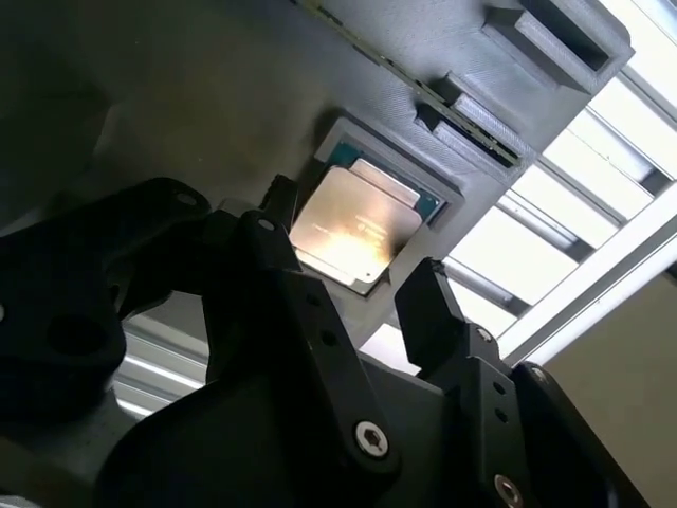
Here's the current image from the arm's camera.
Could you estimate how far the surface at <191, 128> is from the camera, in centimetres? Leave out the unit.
15.4
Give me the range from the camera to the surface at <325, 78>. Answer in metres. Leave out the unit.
0.146
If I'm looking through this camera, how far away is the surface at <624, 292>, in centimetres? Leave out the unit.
20.5
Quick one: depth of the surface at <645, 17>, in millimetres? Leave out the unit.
143
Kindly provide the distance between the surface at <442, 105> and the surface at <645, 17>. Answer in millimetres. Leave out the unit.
81
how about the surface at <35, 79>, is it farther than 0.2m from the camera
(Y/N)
N
